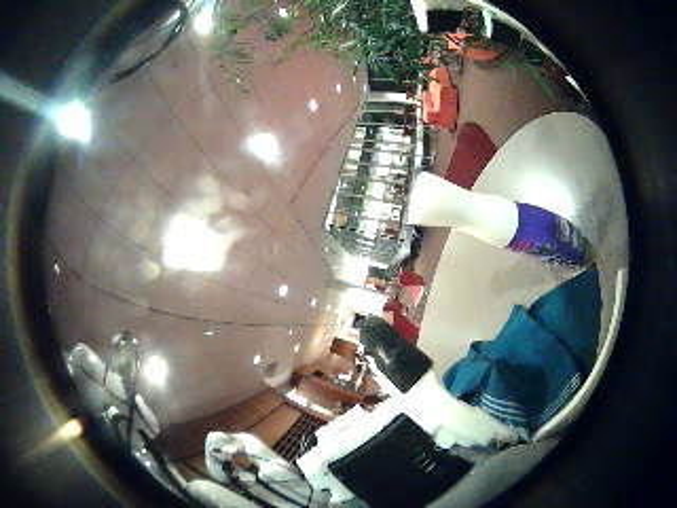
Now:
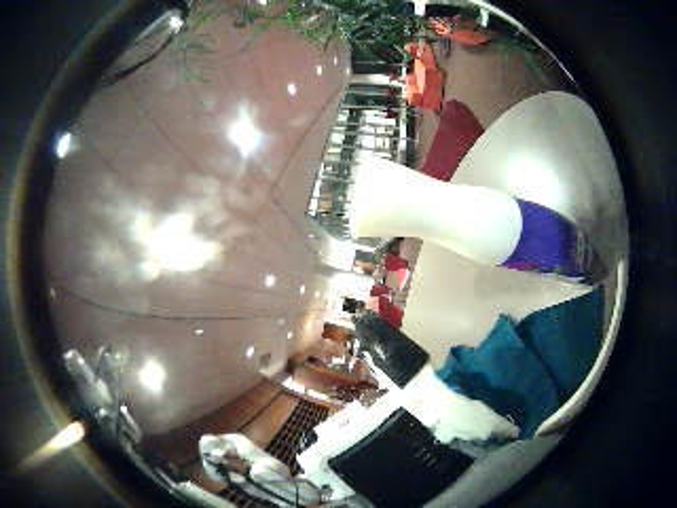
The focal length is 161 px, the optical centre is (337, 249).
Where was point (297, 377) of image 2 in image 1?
[301, 390]
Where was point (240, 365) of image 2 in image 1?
[245, 371]
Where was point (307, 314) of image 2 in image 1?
[317, 328]
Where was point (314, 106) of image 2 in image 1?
[333, 123]
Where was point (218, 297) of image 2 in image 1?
[231, 302]
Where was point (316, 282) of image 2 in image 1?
[328, 297]
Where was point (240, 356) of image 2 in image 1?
[246, 362]
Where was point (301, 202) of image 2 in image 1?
[318, 215]
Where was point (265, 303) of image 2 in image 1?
[276, 313]
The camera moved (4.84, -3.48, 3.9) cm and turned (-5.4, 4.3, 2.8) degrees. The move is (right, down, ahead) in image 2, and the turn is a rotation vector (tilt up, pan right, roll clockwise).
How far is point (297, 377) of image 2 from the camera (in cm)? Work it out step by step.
In image 1: (301, 390)
Lens distortion: too large to triangulate
Depth: about 424.2 cm
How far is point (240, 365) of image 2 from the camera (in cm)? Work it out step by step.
In image 1: (245, 371)
Lens distortion: too large to triangulate
Depth: about 266.2 cm
